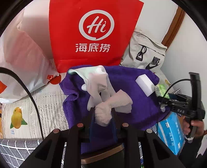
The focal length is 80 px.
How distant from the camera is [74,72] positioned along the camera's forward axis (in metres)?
0.20

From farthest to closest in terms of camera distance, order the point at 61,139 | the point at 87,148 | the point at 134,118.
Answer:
the point at 134,118, the point at 87,148, the point at 61,139

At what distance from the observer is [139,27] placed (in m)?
0.21

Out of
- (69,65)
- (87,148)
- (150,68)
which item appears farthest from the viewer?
(150,68)

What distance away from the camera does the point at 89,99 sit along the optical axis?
0.594 feet

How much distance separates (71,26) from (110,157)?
0.866 ft

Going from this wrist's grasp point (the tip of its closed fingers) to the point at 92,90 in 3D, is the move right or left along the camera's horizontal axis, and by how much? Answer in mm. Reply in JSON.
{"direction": "left", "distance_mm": 20}

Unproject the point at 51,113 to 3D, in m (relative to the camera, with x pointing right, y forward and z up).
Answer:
(-0.127, 0.163, -0.059)

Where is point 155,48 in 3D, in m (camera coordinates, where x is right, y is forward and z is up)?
(0.247, 0.268, 0.190)

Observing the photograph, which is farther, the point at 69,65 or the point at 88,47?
the point at 69,65

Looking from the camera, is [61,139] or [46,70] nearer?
[61,139]

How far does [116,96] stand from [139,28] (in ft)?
0.91

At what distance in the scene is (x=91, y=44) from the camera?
18.3cm

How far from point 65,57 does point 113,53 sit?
14.6 centimetres

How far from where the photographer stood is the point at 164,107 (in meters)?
0.20

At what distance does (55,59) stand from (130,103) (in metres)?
0.22

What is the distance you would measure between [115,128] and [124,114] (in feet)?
0.45

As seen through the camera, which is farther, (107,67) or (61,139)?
(107,67)

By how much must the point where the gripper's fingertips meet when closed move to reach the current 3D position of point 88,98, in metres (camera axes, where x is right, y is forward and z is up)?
(-0.034, 0.069, 0.012)

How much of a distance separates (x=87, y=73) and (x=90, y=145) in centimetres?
16.1

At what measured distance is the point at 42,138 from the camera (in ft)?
0.39

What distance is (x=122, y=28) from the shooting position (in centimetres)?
15.9

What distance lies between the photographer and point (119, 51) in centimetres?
22.7

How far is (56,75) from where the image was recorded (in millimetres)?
225

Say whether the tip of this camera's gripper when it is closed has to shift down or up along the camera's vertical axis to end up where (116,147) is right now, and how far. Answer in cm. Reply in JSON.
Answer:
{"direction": "down", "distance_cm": 6.1}

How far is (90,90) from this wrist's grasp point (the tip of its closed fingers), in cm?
5.1

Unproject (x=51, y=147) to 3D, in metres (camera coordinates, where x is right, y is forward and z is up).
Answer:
(-0.041, 0.041, -0.047)
